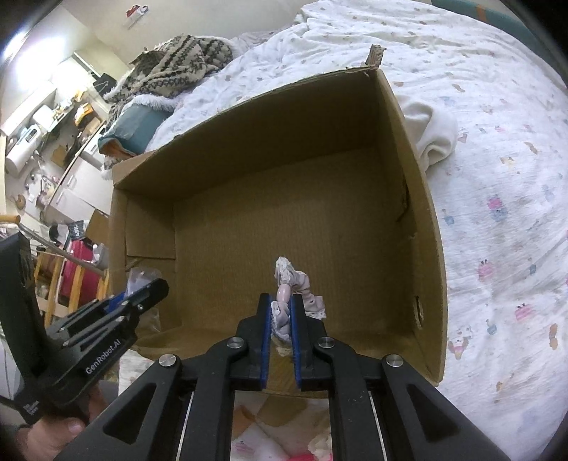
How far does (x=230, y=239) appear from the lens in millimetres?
239

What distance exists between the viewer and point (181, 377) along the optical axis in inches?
2.40

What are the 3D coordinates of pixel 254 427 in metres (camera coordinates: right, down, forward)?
(-0.028, 0.181, 0.161)

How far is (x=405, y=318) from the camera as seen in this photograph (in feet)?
0.507

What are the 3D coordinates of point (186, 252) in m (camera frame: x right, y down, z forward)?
(-0.126, 0.008, 0.267)

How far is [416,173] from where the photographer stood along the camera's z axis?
8.7cm

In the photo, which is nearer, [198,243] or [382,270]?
[382,270]

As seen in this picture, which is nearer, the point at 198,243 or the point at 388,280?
the point at 388,280

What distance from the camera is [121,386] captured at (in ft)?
0.798

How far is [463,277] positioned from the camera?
5.80 inches

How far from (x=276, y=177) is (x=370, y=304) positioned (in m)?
0.156

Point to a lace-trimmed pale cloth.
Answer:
(302, 287)

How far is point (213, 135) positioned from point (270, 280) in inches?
5.64

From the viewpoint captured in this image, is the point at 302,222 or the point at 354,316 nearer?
the point at 354,316

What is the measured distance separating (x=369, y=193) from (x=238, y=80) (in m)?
0.643

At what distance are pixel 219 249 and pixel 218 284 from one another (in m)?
0.040

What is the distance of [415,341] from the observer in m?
0.127

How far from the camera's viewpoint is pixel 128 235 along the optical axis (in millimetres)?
209
